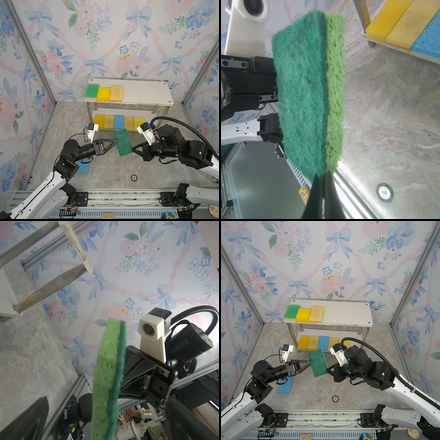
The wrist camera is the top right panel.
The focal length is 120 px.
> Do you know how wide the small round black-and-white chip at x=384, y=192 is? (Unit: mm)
~40 mm
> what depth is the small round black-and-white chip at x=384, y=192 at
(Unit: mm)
~310 mm
